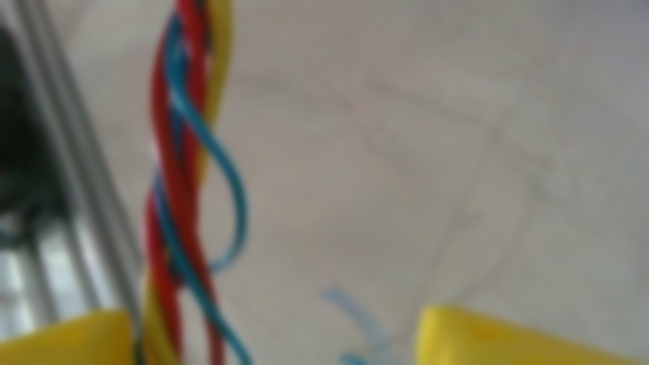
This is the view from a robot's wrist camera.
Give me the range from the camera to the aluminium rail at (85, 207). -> 33.8 centimeters or so.
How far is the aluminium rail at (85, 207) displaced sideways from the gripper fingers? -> It's 12.0 centimeters to the left.
